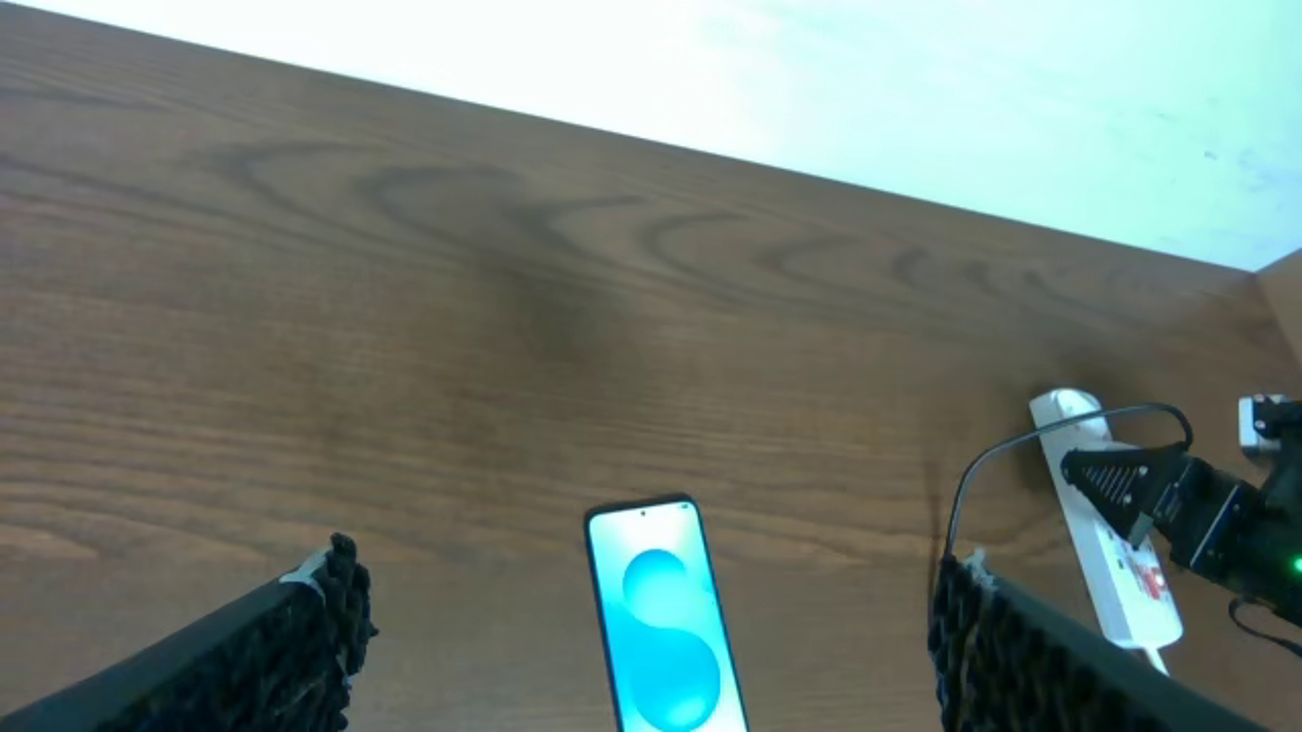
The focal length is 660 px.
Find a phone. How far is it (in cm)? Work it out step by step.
Location: (676, 690)
Edges: (602, 631), (720, 610)
Span in the image = √((720 - 602)² + (631 - 610)²) = 120 px
Actual span ≈ 7.5 cm
Distance = focal length · actual span / span in the image = 660 · 7.5 / 120 = 41.2 cm
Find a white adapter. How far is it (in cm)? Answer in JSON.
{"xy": [1132, 598], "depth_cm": 49.6}
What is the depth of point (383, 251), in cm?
44.3
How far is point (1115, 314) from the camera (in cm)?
69.1
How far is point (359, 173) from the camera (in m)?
0.46
